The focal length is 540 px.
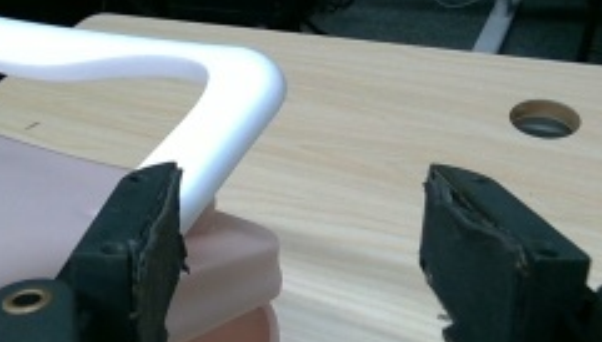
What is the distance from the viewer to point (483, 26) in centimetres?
170.3

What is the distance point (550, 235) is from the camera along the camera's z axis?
0.078 m

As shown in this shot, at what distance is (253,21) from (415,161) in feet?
4.628

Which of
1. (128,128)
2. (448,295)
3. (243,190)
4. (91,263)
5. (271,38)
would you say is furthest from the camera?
(271,38)

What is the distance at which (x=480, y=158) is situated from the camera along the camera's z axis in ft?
1.349

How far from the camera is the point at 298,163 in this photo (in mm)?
428

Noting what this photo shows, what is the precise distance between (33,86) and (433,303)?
0.470 m

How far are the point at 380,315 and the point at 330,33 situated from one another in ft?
5.133

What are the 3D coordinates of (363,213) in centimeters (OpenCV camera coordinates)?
(4.3, 2.9, 38.3)

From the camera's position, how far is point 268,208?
0.396 meters

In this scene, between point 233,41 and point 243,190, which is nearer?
point 243,190

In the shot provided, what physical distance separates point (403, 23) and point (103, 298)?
5.940ft

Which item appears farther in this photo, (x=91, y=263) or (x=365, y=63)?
(x=365, y=63)

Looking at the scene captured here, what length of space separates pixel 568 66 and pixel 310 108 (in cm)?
22.2

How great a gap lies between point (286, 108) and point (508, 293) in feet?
1.364

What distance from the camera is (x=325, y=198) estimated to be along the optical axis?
15.65 inches

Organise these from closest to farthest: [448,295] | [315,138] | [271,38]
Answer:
[448,295] < [315,138] < [271,38]

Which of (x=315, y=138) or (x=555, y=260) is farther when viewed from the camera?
(x=315, y=138)

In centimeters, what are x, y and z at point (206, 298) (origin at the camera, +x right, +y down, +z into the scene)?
(-2.7, 3.6, 15.2)

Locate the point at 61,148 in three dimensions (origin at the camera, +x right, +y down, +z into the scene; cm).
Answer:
(-21.7, -2.0, 47.5)

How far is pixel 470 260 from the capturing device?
0.086m

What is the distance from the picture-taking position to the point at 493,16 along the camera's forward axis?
1.675 meters

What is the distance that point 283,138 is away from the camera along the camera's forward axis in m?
0.452
